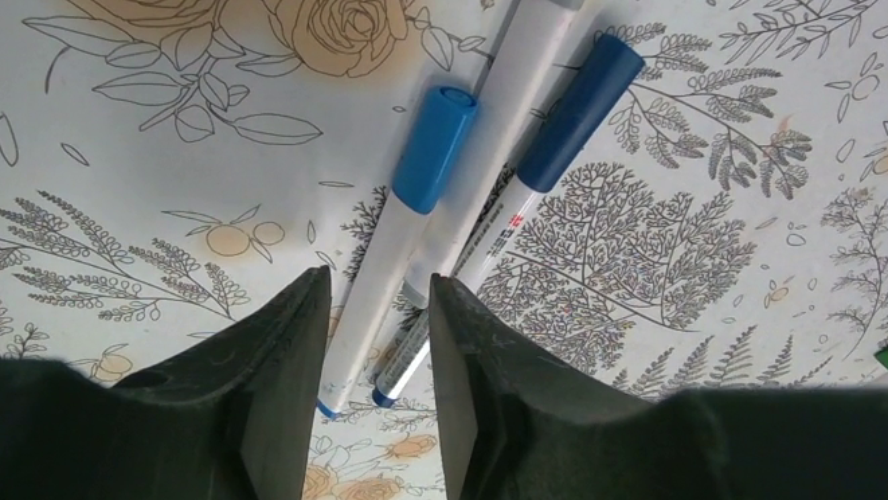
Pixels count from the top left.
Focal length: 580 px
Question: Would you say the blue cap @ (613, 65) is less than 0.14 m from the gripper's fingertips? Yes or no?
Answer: Yes.

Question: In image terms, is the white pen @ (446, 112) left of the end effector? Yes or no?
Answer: No.

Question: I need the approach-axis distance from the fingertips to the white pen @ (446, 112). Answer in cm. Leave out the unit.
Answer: 2.2

